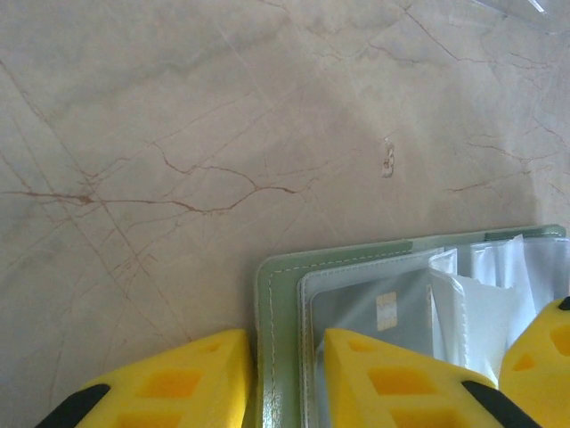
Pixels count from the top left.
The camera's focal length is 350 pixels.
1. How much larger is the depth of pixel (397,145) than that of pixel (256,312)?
About 0.027 meters.
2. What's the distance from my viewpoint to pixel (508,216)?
About 0.152 meters.
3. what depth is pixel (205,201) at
About 0.087 meters.
